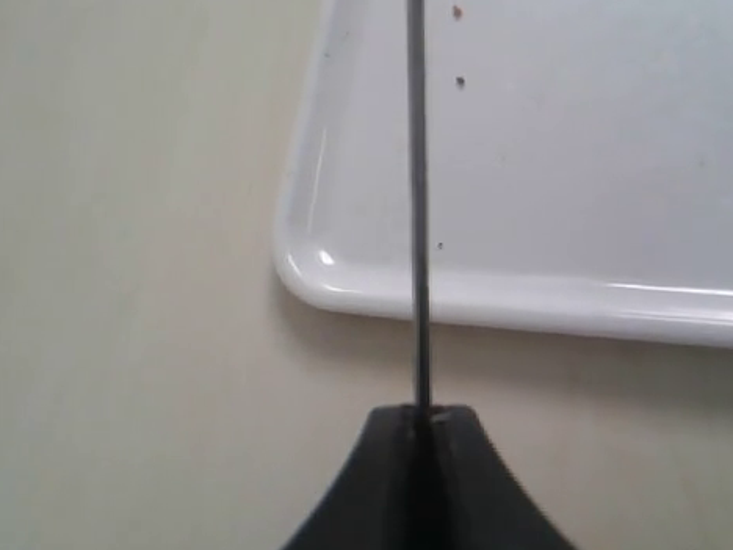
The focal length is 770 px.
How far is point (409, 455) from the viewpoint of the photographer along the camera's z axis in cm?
9.9

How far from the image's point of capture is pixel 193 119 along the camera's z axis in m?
0.318

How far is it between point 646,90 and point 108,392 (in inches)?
8.48

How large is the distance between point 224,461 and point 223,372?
0.030 metres

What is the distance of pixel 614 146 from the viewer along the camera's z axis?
0.236 meters

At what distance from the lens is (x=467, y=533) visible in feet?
0.265

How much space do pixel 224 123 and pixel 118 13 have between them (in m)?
0.093

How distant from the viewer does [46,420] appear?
0.300 meters

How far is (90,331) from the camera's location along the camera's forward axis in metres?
0.305

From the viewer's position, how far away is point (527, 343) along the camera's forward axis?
23.0 cm

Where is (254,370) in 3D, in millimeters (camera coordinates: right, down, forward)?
(-38, 33, 269)

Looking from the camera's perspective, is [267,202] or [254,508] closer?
[254,508]

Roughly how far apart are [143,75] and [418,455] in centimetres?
27.9

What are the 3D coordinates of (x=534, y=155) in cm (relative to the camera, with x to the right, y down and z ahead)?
(5.4, -3.9, 24.6)

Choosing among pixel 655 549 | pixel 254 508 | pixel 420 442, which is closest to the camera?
pixel 420 442

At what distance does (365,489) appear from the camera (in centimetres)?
9.1

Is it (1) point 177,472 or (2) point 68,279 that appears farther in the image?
(2) point 68,279

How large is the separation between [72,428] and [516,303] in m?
0.173

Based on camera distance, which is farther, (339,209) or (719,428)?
(339,209)

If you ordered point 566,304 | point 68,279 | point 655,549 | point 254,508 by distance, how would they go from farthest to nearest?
point 68,279 > point 254,508 > point 566,304 > point 655,549

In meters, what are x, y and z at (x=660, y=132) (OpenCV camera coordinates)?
(0.090, -0.044, 0.231)

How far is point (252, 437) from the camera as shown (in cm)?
26.1

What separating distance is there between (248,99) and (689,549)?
0.221 meters
